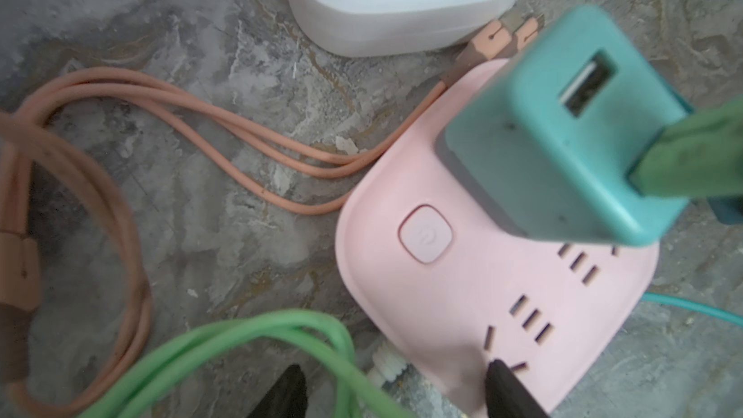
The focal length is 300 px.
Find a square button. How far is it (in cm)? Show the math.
Location: (424, 231)
Edge pixels: (408, 217), (443, 251)
Size in the image = √((443 − 408)² + (251 − 217)²) = 49 px
True size ≈ 1.5 cm
Depth = focal length × true size ÷ size in the image = 300 × 1.5 ÷ 49 = 9.2 cm
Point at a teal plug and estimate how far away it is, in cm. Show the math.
Location: (545, 144)
Edge pixels: (508, 69), (658, 238)
Size in the image = √((658 − 508)² + (238 − 69)²) = 226 px
True size ≈ 4.0 cm
Depth = focal length × true size ÷ size in the image = 300 × 4.0 ÷ 226 = 5.3 cm
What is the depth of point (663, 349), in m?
0.146
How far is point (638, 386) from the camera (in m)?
0.142
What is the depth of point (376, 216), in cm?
9.5
